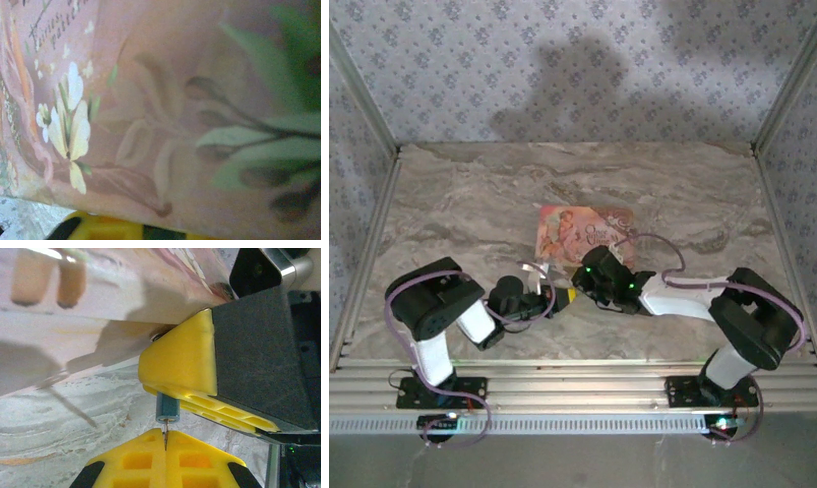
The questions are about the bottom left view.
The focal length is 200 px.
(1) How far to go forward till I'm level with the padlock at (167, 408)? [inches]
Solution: The approach-axis offset between the TCP and the padlock at (167, 408) is 0.3in.
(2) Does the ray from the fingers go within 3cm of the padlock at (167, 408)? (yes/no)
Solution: yes
